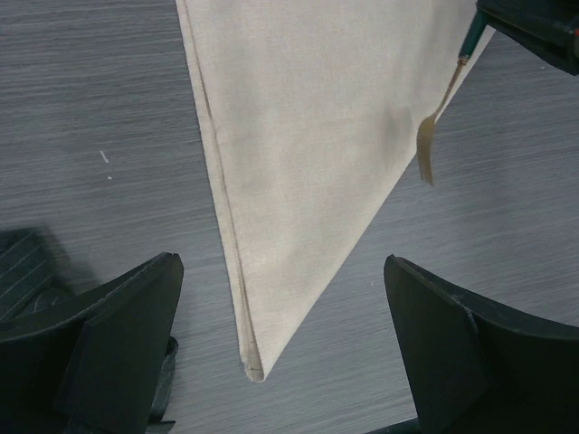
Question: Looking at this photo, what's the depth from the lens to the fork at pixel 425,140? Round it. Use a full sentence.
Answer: Measured from the camera, the fork at pixel 425,140 is 0.33 m away.

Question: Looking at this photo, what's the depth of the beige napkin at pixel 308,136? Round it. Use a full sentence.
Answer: Measured from the camera, the beige napkin at pixel 308,136 is 0.33 m away.

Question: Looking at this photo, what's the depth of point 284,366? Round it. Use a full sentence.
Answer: Measured from the camera, point 284,366 is 0.36 m away.

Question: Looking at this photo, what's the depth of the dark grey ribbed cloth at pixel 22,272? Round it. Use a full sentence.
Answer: Measured from the camera, the dark grey ribbed cloth at pixel 22,272 is 0.26 m away.

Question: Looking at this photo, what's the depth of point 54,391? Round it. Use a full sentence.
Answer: Measured from the camera, point 54,391 is 0.07 m away.

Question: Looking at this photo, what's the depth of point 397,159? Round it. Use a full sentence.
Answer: Measured from the camera, point 397,159 is 0.35 m away.

